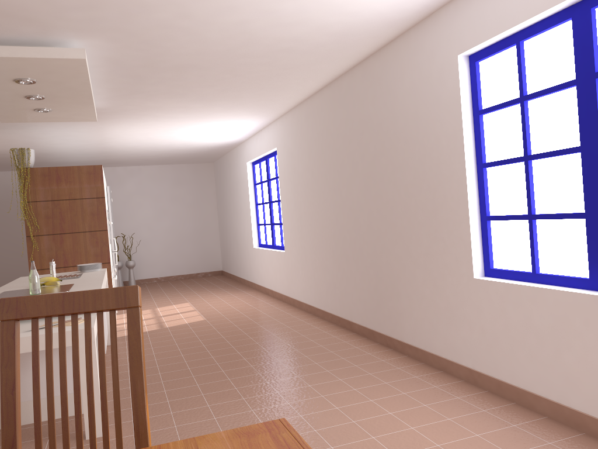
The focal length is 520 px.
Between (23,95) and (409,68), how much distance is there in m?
3.11

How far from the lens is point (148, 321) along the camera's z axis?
6577 mm

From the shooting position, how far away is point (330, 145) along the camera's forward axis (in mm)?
5347

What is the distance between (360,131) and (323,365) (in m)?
2.07

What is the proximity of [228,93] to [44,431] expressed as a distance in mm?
3463

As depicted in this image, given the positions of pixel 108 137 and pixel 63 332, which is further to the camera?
pixel 108 137

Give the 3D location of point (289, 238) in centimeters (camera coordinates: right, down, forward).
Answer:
(-12, 18, 684)

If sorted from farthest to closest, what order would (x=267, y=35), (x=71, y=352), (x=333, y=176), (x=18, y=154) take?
(x=18, y=154)
(x=333, y=176)
(x=267, y=35)
(x=71, y=352)

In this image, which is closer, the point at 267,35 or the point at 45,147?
the point at 267,35

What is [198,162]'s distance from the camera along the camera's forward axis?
11.3 metres

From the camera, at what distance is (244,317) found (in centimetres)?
638

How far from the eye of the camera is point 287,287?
23.4 feet

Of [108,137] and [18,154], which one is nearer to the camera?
[18,154]

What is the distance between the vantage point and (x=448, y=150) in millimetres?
3481

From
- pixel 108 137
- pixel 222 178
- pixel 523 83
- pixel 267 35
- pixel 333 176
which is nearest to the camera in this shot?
pixel 523 83

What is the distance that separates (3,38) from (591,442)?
4122 millimetres

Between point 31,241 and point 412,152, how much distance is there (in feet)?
15.1

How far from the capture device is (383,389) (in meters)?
3.45

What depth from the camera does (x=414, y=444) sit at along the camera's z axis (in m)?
2.63

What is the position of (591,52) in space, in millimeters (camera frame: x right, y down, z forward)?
(1417, -832, 2505)

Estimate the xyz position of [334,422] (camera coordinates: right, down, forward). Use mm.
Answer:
(203, 1138, 2972)

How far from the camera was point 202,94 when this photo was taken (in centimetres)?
525

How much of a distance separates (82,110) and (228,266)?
6.26 m
